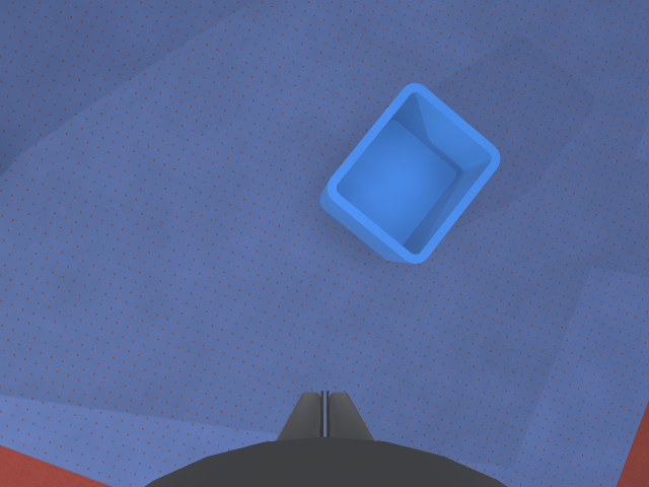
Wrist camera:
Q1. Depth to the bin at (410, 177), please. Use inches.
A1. Depth: 17in.

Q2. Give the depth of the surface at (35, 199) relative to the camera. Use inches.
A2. It's roughly 16in from the lens.

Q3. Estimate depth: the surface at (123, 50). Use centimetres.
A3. 42cm.

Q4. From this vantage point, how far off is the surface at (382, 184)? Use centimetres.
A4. Depth: 44cm.

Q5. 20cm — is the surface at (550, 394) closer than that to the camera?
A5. No

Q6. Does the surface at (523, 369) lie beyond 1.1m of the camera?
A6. No

